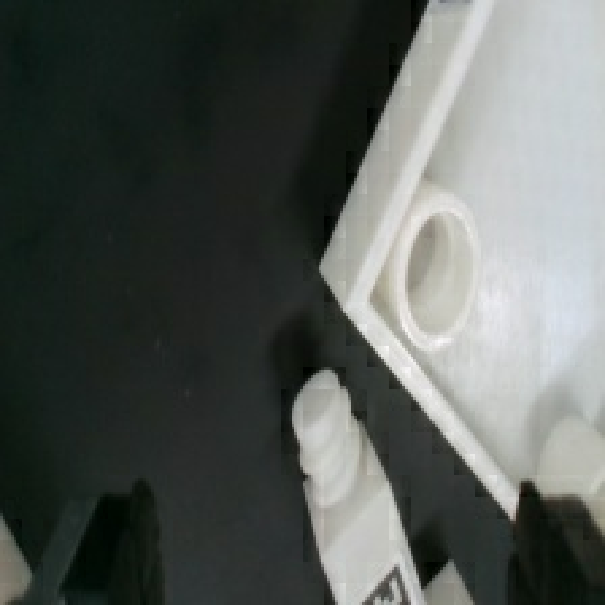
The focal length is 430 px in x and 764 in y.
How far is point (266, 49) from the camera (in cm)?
15.1
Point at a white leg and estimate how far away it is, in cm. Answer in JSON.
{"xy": [341, 487], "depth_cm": 16.1}
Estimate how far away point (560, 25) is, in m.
0.177
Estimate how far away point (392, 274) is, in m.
0.153
